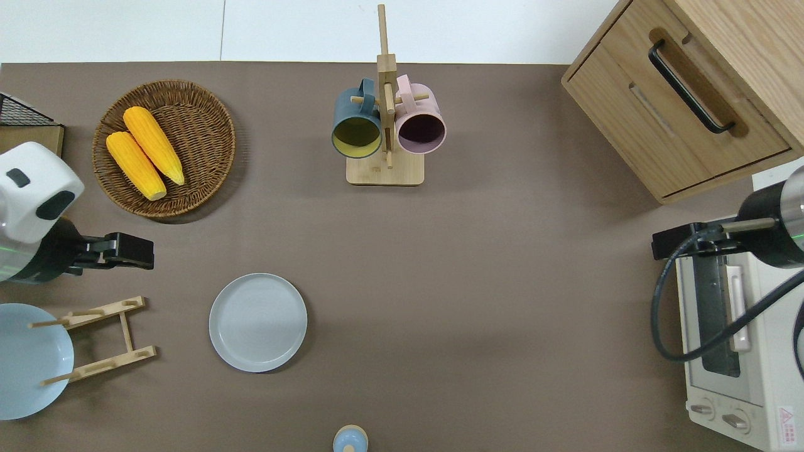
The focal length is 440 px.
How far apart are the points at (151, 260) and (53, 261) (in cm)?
12.0
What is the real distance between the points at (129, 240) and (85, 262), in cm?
4.8
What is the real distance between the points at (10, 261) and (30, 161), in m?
0.085
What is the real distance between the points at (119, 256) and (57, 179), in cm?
11.4
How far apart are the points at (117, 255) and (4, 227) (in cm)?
11.0
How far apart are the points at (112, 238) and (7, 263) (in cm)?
8.9
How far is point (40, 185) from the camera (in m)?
0.359
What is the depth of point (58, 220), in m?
0.421
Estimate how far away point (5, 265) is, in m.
0.364
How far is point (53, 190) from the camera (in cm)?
36.6
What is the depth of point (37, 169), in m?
0.363
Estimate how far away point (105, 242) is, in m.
0.442
